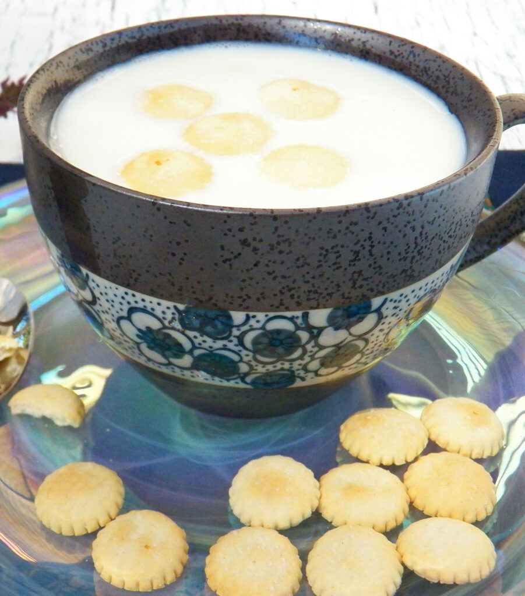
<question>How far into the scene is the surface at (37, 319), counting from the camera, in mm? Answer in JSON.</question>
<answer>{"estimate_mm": 355}</answer>
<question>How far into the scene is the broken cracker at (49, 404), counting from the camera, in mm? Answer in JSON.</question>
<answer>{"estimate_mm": 310}</answer>
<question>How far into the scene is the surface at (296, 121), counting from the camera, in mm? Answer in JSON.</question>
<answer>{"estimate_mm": 313}</answer>
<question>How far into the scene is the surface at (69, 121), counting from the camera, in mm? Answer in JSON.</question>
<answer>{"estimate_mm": 307}</answer>
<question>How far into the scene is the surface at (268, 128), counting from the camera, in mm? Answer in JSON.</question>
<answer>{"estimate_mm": 308}</answer>
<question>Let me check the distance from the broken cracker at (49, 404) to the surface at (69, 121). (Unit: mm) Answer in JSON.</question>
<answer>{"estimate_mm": 76}</answer>
